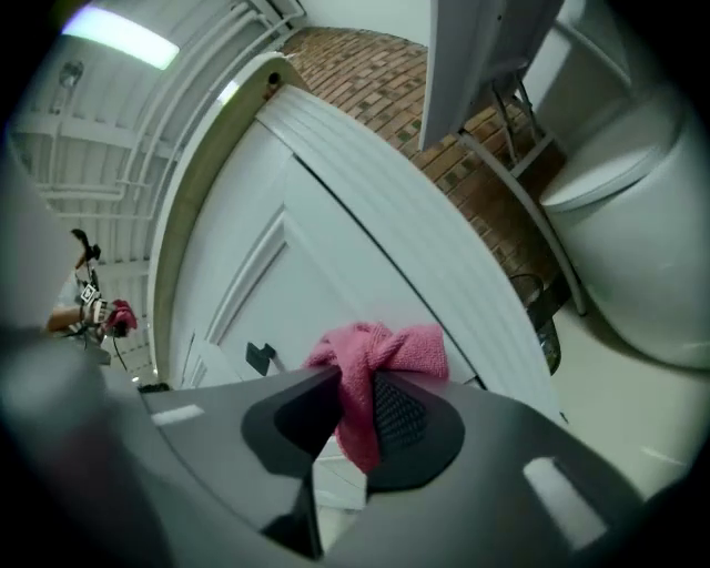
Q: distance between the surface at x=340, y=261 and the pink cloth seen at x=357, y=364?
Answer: 0.07 metres
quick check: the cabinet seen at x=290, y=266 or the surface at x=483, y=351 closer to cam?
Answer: The surface at x=483, y=351
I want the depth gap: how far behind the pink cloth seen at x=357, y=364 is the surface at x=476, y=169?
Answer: 0.36 metres
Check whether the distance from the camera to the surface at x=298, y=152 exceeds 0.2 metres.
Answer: No
